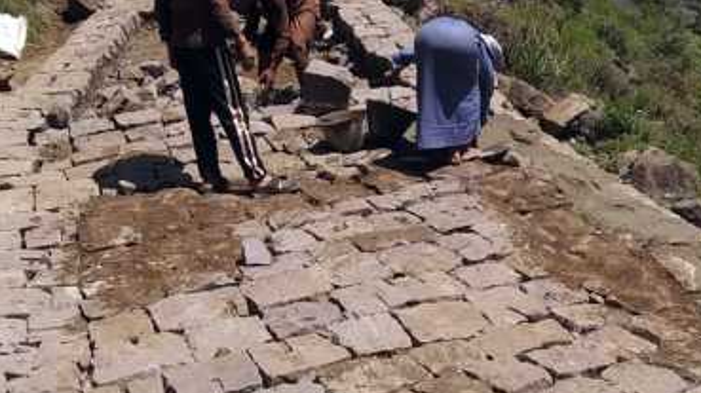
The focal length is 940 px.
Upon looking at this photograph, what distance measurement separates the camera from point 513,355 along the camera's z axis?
4.72m

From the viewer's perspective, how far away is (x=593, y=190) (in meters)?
7.15

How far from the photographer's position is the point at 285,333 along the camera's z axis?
4945mm

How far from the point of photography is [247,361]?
15.3 feet

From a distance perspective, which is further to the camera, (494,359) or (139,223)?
(139,223)

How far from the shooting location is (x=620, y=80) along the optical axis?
13.4 m

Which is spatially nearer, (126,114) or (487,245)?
(487,245)

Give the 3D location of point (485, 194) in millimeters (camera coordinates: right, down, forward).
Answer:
(961, -13, 6654)

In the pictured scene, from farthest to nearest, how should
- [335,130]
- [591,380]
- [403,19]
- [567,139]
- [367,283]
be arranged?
1. [403,19]
2. [567,139]
3. [335,130]
4. [367,283]
5. [591,380]

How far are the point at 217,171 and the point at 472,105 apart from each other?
192 cm

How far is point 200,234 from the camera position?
6096 mm

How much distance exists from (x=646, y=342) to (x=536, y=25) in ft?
29.1

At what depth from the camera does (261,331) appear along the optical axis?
4.97 metres

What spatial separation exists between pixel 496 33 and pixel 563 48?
208cm

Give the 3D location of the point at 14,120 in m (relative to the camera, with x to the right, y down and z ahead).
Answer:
(-2.80, -0.64, 8.10)

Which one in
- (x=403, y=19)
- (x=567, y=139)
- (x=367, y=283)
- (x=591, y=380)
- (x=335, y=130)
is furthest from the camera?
(x=403, y=19)

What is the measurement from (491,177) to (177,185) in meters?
2.29

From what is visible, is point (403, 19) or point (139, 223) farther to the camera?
point (403, 19)

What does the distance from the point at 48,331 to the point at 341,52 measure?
566cm

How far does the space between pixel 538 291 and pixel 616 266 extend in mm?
703

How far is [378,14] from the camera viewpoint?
34.3 ft

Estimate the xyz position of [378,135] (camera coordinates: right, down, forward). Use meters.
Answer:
(0.23, -0.49, 7.63)

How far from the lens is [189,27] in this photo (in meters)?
6.29
